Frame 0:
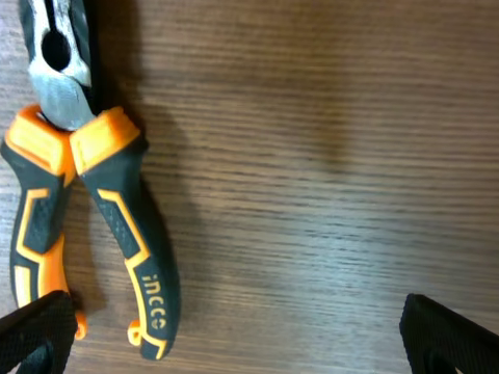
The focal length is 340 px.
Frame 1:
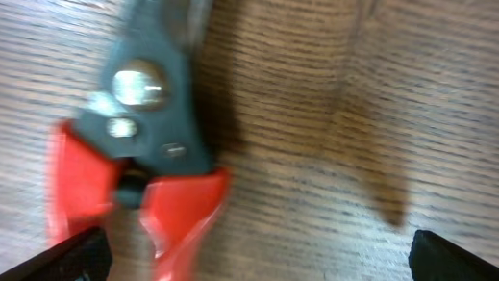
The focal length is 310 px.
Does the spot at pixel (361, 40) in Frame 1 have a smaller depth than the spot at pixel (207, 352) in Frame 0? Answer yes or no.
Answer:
Yes
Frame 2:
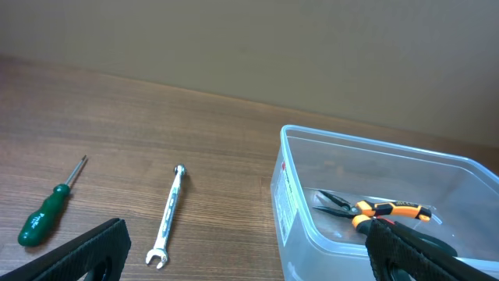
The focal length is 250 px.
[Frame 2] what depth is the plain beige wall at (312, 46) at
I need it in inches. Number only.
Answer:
21.9
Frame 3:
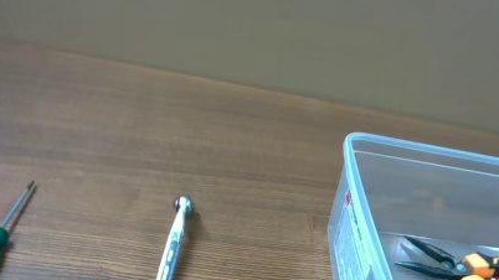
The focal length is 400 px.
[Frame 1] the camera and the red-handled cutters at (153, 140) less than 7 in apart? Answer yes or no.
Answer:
Yes
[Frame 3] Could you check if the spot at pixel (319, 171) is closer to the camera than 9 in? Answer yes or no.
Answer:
No
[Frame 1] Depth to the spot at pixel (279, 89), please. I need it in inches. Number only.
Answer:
3.5
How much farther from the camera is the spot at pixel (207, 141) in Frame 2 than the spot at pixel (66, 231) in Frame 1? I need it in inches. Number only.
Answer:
13.5
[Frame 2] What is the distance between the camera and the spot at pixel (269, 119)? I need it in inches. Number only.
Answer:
21.9
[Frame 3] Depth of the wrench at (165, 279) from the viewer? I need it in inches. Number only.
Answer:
11.2
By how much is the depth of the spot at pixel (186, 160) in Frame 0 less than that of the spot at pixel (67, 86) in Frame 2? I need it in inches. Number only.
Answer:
14.3
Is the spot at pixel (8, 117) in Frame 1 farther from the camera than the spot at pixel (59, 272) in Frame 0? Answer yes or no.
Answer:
No
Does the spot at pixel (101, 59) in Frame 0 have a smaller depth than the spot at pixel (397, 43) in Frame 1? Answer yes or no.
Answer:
No
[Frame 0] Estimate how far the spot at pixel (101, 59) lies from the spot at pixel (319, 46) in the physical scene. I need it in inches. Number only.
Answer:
2.7
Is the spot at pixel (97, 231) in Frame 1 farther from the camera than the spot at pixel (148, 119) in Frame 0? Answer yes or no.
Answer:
No
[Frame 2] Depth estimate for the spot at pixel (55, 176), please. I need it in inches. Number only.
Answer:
11.9
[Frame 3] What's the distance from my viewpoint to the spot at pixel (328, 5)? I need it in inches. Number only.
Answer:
21.8
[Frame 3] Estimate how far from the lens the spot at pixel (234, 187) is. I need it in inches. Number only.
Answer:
15.7
